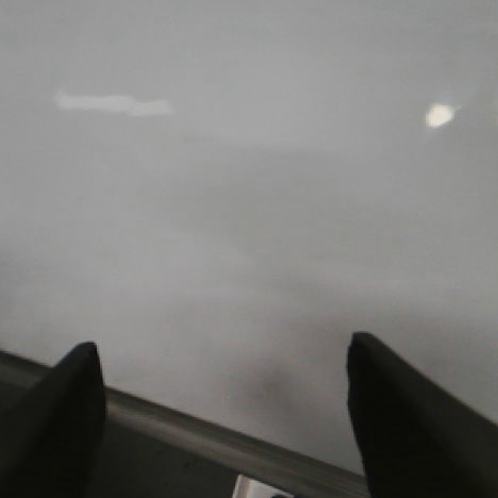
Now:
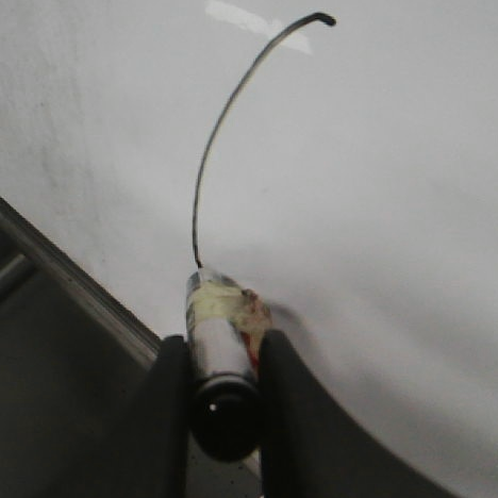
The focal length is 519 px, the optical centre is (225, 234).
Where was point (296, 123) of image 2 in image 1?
[86, 132]
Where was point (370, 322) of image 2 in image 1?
[205, 269]
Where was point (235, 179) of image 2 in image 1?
[62, 198]
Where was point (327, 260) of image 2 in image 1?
[154, 233]
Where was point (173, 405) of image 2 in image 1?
on the gripper
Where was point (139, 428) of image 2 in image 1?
on the gripper
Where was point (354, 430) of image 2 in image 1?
on the gripper
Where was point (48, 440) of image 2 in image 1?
out of view
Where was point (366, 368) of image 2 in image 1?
[219, 309]
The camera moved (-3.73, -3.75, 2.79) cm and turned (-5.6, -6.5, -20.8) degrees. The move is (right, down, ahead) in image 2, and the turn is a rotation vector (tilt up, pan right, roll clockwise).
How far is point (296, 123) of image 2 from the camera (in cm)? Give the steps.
Same point in image 1: (86, 132)
Lens distortion: small
With the camera's turn undone = (86, 132) rotated by (5.6, 6.5, 20.8) degrees = (198, 49)
Shift in x = 198 - 296 = -98 px
Pixels from centre = 198 - 225 = -27 px
Depth = (focal length * move right - pixels from centre * move ahead) / shift = (519 * (-3.73) - (-27) * 2.79) / (-98) = (-1935.87 - (-75.33)) / (-98) = -1860.54 / (-98) = 19.0 cm
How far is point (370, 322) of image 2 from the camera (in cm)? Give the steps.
Same point in image 1: (205, 269)
Lens distortion: small
With the camera's turn undone = (205, 269) rotated by (5.6, 6.5, 20.8) degrees = (261, 220)
Shift in x = 261 - 370 = -109 px
Pixels from centre = 261 - 225 = 36 px
Depth = (focal length * move right - pixels from centre * move ahead) / shift = (519 * (-3.73) - 36 * 2.79) / (-109) = (-1935.87 - 100.44) / (-109) = -2036.31 / (-109) = 18.7 cm
